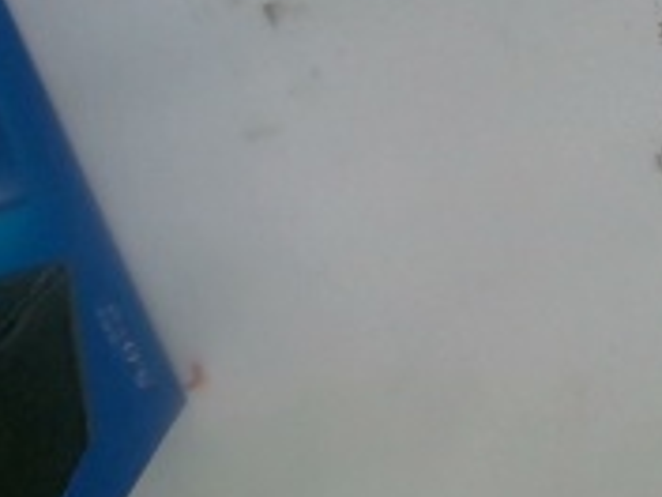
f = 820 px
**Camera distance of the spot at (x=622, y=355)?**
29.9 cm

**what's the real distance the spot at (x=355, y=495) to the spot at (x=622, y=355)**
11.5 cm

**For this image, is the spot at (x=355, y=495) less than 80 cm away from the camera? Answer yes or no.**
yes

